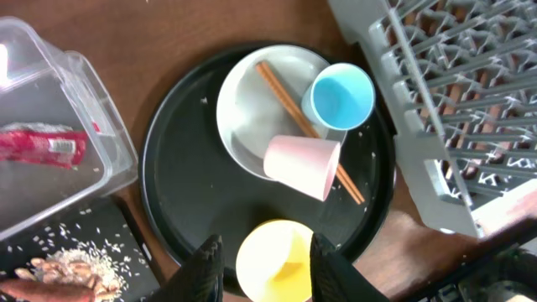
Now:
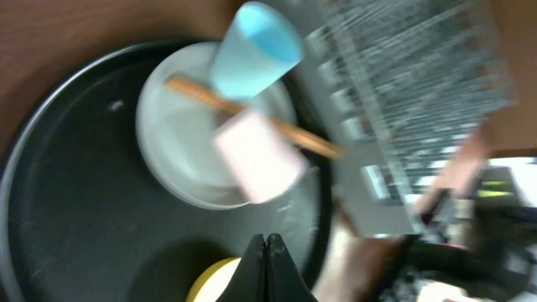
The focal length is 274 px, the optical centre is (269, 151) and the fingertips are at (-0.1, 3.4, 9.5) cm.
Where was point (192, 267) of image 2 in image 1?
[254, 217]
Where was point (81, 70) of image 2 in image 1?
[182, 79]
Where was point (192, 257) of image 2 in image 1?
[254, 211]
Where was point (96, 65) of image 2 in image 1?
[191, 74]
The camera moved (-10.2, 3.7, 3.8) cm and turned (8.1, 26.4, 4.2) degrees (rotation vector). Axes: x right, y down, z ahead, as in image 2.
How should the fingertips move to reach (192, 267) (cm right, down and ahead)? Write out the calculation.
Same point in image 1: (254, 217)
Lens distortion: small
Corrected for the turn = (254, 217) rotated by (-8.1, -26.4, -4.2) degrees = (117, 280)
Shift in x = 117 - 192 = -75 px
Pixels from centre = 117 - 269 = -152 px
Depth = (focal length * move right - pixels from centre * move ahead) / shift = (274 * (-10.2) - (-152) * 3.8) / (-75) = (-2794.8 - (-577.6)) / (-75) = -2217.2 / (-75) = 29.6 cm
Right of the camera ≈ -8.4 cm
Down from the camera ≈ 12.6 cm
From the fingertips = (right, down, depth) - fingertips = (-8.4, 12.6, 29.6) - (-0.1, 3.4, 9.5) = (-8.3, 9.2, 20.1) cm
Between the fingers? no
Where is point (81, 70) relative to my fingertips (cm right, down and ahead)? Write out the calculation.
Same point in image 1: (182, 79)
Lens distortion: small
Corrected for the turn = (182, 79) rotated by (-8.1, -26.4, -4.2) degrees = (5, 117)
Shift in x = 5 - 81 = -76 px
Pixels from centre = 5 - 269 = -264 px
Depth = (focal length * move right - pixels from centre * move ahead) / shift = (274 * (-10.2) - (-264) * 3.8) / (-76) = (-2794.8 - (-1003.2)) / (-76) = -1791.6 / (-76) = 23.6 cm
Right of the camera ≈ -16.4 cm
Down from the camera ≈ -7.2 cm
From the fingertips = (right, down, depth) - fingertips = (-16.4, -7.2, 23.6) - (-0.1, 3.4, 9.5) = (-16.3, -10.6, 14.1) cm
Between the fingers? no
